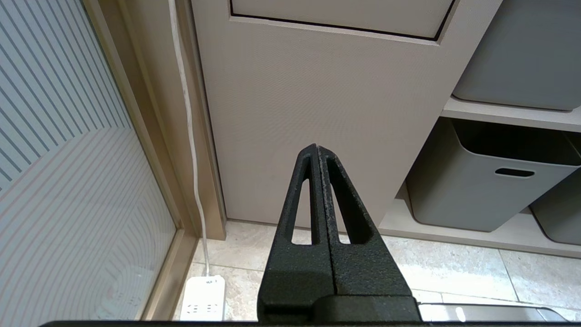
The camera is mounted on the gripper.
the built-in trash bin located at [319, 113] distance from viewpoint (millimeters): 546
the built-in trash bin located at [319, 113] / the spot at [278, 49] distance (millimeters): 140
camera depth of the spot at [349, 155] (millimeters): 619
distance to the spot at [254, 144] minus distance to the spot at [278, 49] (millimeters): 162
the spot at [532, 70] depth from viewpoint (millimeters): 477
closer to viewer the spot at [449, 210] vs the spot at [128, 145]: spot at [128, 145]
